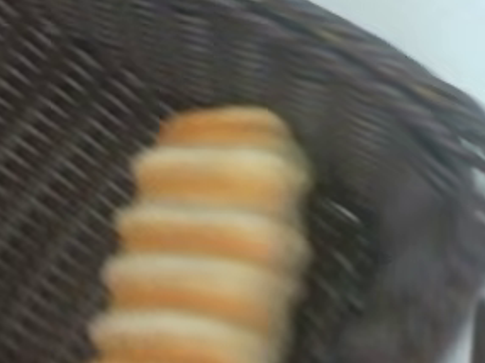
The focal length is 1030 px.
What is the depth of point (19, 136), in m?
0.393
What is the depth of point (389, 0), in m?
0.394
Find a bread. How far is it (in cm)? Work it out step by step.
Pixel: (190, 338)
Endpoints: (110, 298), (289, 339)
Span in the image = sqrt((289 - 110)^2 + (339 - 298)^2) = 184 px
Real span: about 5.6 cm
Depth = focal length * real span / span in the image = 1030 * 5.6 / 184 = 31.3 cm
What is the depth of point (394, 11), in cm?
39.2
